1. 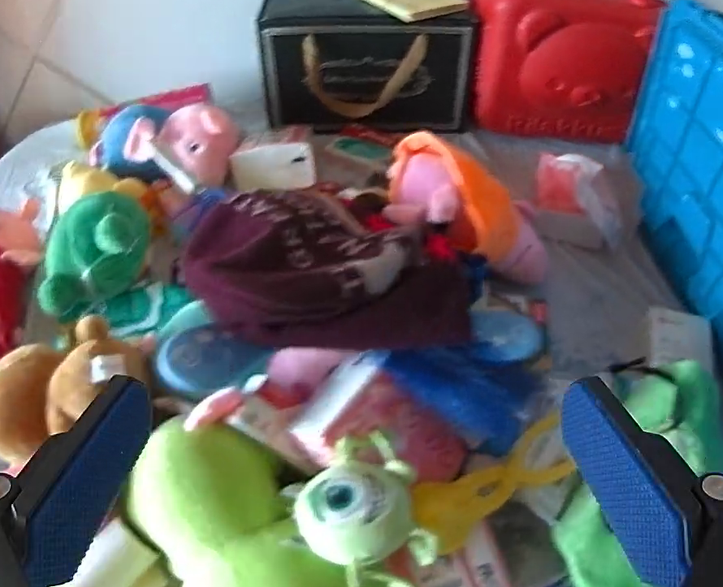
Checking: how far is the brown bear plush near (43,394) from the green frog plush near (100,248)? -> 150 millimeters
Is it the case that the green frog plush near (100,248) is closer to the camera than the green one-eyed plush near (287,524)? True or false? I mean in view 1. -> False
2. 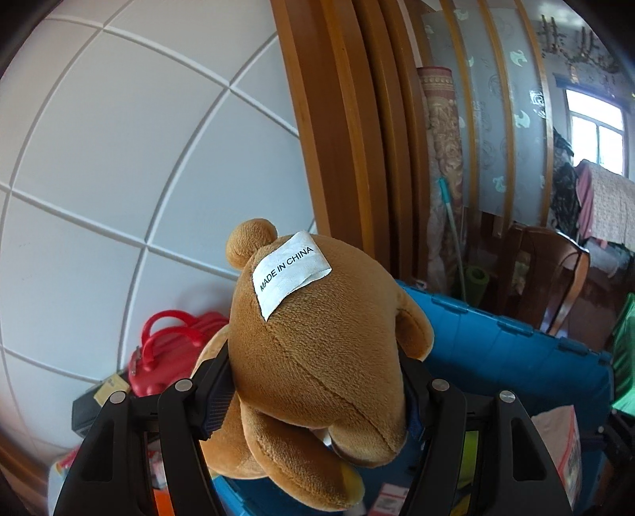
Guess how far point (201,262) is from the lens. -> 562 millimeters
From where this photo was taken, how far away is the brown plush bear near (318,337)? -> 78 millimeters
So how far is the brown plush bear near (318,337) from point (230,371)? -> 41 millimeters
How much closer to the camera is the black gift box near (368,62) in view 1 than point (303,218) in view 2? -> 128 millimeters
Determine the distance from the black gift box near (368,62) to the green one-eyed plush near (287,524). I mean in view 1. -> 528 millimeters
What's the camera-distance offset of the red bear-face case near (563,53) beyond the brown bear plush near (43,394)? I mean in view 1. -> 199 millimeters
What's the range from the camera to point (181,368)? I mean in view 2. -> 429 millimeters
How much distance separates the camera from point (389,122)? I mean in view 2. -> 586 millimeters
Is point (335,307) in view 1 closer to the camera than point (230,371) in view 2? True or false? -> False
